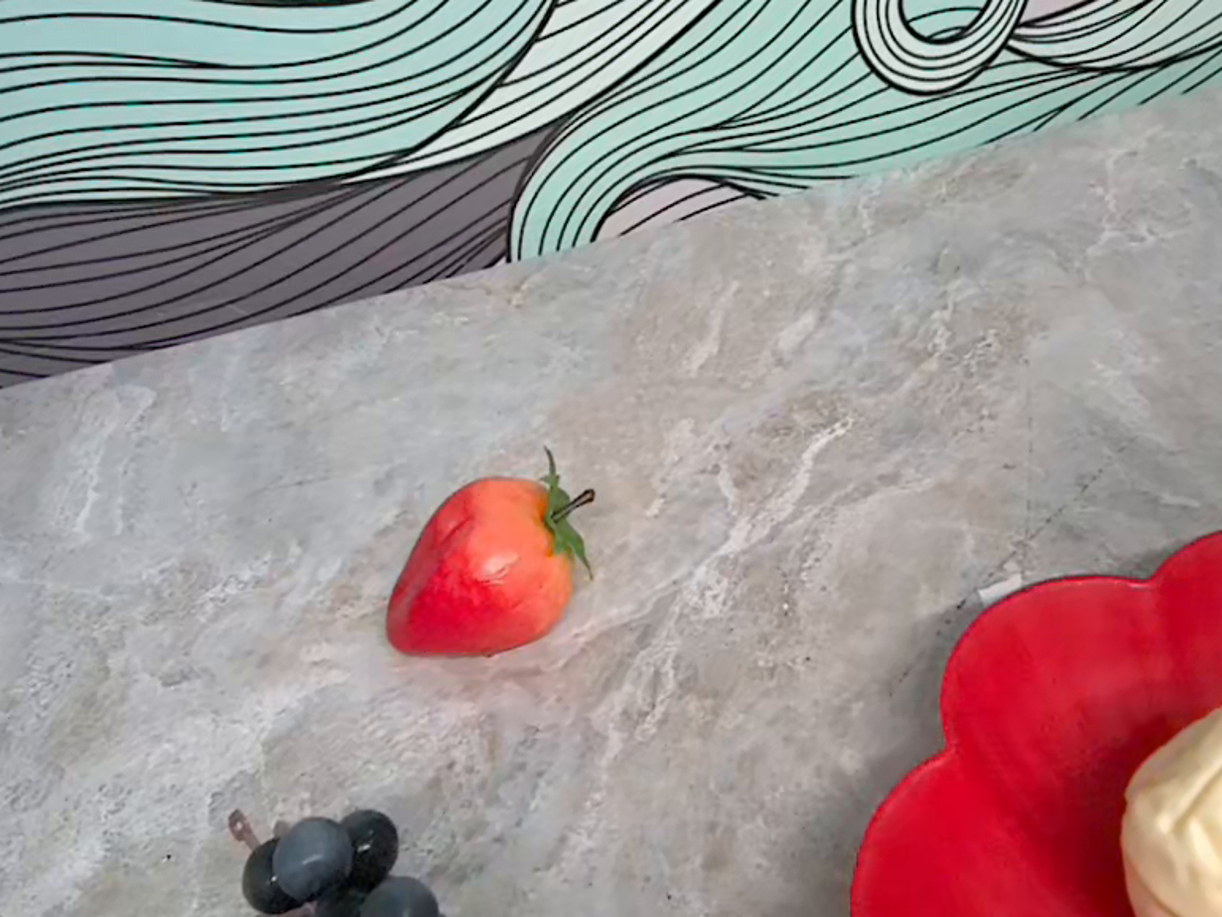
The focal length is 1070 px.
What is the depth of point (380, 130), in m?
0.562
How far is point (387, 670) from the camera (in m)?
0.395
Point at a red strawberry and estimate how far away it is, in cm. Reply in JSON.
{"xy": [486, 586], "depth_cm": 36.8}
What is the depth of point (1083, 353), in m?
0.484
